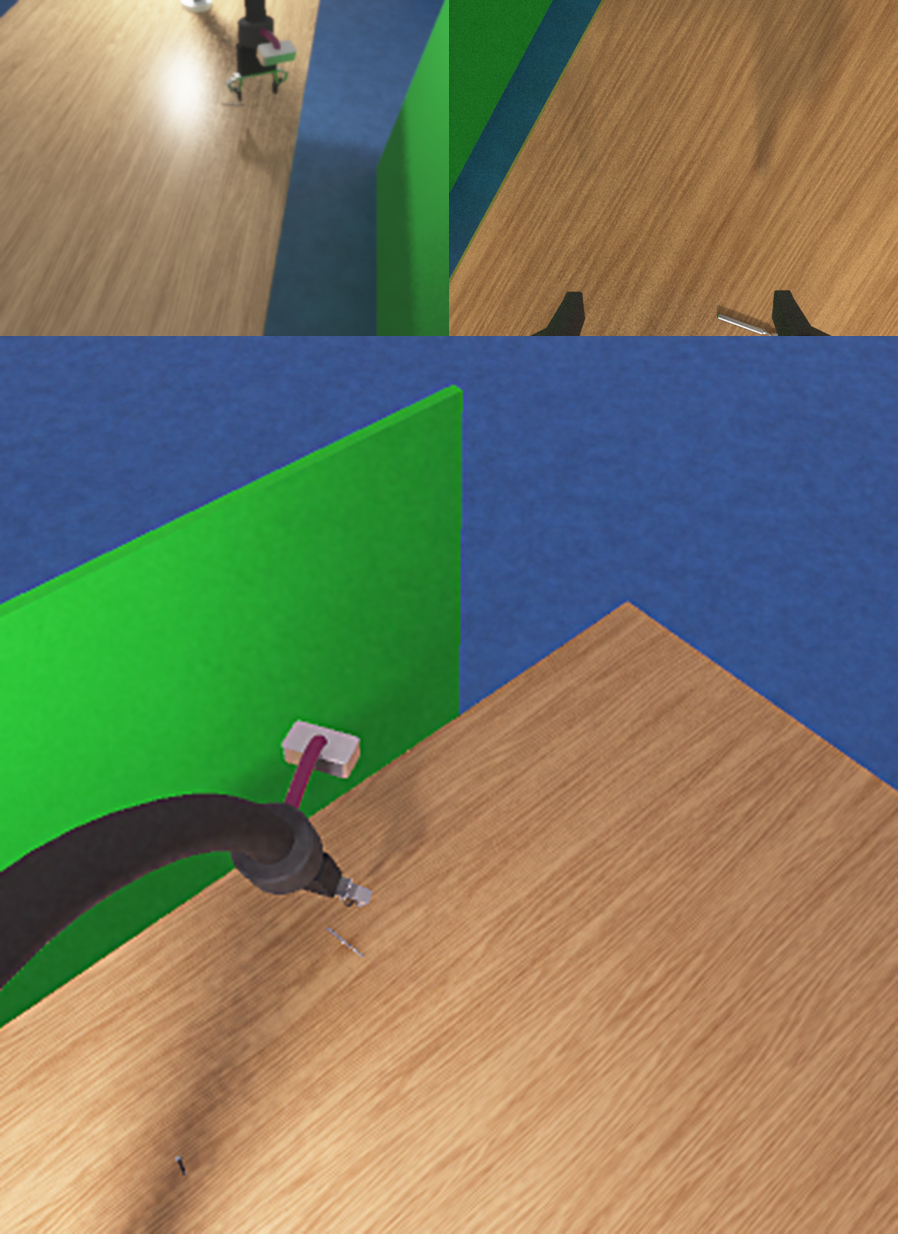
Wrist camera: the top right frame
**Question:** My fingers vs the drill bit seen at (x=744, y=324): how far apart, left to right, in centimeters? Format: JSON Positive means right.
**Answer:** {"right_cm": 3.3}

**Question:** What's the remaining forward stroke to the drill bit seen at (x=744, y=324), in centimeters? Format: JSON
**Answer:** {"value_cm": 2.7}

